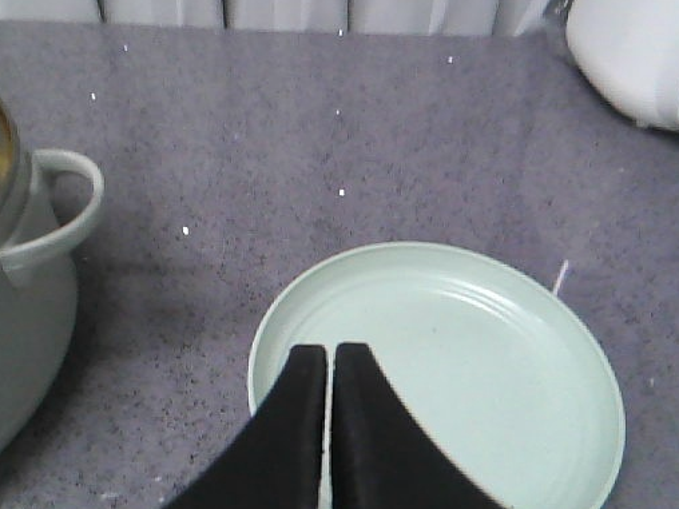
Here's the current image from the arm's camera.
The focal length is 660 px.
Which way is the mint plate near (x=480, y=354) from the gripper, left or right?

right

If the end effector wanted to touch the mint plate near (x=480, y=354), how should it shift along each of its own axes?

90 millimetres right / 139 millimetres down / 237 millimetres forward

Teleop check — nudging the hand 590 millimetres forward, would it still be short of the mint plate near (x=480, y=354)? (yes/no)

No

